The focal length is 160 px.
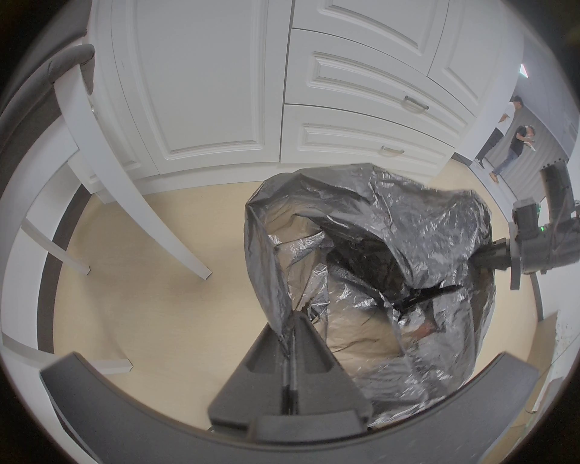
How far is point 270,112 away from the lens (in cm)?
33.3

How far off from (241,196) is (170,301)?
370 mm

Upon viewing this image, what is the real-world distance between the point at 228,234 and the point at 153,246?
244 mm

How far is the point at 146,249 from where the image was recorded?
0.361 metres

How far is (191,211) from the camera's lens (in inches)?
17.55

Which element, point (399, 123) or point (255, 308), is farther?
point (399, 123)

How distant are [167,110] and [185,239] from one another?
35.0 cm

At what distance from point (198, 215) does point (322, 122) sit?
1.488 feet

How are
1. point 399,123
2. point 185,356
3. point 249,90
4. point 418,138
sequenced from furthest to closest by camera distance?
point 418,138 → point 399,123 → point 249,90 → point 185,356

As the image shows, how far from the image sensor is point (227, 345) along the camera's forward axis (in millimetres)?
275

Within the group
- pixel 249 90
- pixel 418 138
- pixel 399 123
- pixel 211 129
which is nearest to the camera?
pixel 249 90

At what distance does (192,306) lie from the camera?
0.308m

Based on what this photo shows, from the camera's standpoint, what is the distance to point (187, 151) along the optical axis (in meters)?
0.375

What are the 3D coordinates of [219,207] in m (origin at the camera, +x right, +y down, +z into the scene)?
(-0.219, -0.079, 0.463)

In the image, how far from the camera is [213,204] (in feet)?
1.532

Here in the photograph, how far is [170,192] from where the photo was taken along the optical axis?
481mm

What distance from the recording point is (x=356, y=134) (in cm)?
41.0

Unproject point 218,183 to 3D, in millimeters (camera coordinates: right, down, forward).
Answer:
(-248, -171, 508)

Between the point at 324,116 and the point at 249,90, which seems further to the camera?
the point at 324,116

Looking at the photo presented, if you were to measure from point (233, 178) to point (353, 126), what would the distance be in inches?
16.42

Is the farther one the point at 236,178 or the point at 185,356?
the point at 236,178

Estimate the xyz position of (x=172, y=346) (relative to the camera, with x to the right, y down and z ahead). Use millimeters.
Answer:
(-264, 259, 250)

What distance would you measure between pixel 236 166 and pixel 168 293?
1.357ft
